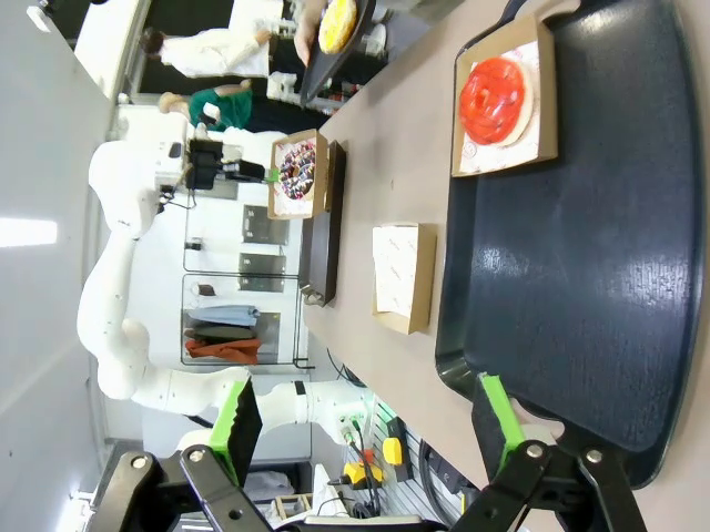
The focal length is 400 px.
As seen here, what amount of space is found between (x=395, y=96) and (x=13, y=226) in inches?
98.42

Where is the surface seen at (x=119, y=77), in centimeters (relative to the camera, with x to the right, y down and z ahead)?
(-231.1, -190.1, 304.9)

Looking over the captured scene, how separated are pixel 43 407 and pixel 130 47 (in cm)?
337.7

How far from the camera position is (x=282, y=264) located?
4104 mm

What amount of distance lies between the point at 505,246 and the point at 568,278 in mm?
86

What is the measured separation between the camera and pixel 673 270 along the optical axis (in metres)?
0.20

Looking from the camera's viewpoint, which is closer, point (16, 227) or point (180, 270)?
point (16, 227)

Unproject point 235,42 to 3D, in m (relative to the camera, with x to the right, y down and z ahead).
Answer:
(-0.670, -1.251, 1.848)

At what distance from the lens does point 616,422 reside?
0.776 feet

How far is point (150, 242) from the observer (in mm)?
3537

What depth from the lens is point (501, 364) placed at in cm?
36.4

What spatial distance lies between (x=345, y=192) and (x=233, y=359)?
3385mm

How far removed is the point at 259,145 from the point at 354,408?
346.5cm

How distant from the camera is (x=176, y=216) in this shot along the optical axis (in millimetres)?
3624

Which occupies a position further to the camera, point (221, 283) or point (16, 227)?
point (221, 283)

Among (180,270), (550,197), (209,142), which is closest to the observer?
(550,197)

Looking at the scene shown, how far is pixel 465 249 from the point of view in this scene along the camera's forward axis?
420 millimetres

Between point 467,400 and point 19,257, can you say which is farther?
point 19,257

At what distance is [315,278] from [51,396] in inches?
107.16

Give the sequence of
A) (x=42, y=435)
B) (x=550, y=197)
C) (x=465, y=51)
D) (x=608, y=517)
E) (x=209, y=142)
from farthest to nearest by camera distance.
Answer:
(x=42, y=435) → (x=209, y=142) → (x=465, y=51) → (x=550, y=197) → (x=608, y=517)

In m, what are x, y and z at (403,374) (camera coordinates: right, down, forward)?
(0.062, 0.142, 0.564)

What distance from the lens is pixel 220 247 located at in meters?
3.85

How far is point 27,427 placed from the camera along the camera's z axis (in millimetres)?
1881
